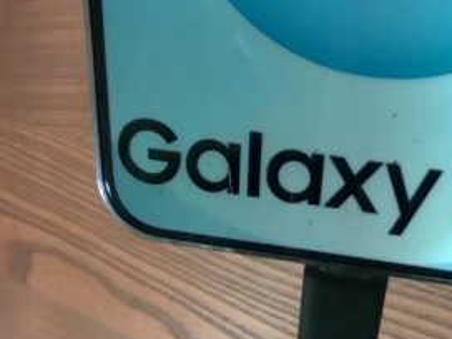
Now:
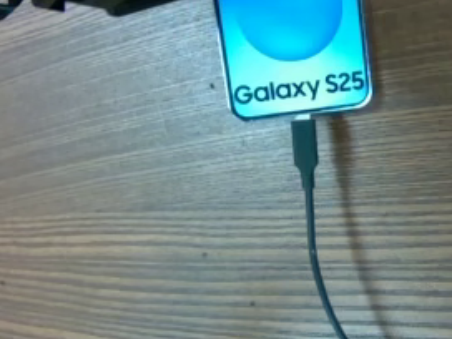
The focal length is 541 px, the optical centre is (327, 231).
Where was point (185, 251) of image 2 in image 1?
hidden
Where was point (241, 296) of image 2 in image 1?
hidden
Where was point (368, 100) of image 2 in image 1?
moved
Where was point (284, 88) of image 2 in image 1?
moved
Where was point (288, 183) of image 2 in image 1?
out of view
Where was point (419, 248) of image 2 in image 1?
out of view
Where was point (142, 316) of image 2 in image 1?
[258, 289]
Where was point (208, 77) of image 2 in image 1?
hidden
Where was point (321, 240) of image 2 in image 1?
out of view
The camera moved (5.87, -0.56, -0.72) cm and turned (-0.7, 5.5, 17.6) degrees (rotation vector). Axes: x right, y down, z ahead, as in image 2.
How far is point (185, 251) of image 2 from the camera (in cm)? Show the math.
In image 1: hidden, so can't triangulate
Estimated depth ≈ 34.1 cm
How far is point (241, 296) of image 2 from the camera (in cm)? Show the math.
In image 1: hidden, so can't triangulate
Estimated depth ≈ 33.1 cm
